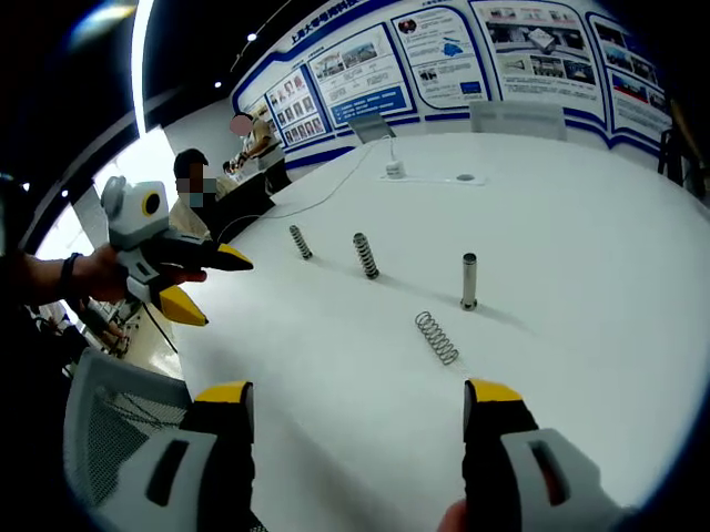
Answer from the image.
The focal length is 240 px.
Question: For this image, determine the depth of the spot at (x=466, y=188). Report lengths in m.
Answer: 0.384m or so.

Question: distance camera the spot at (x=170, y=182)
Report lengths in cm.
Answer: I'd estimate 287.2cm.

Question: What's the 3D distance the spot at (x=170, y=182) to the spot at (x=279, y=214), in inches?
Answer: The distance is about 163.3in.

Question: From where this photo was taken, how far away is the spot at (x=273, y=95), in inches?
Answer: Approximately 102.3in.

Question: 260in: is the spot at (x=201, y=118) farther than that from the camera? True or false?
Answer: False

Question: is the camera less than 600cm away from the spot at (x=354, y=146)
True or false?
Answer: True

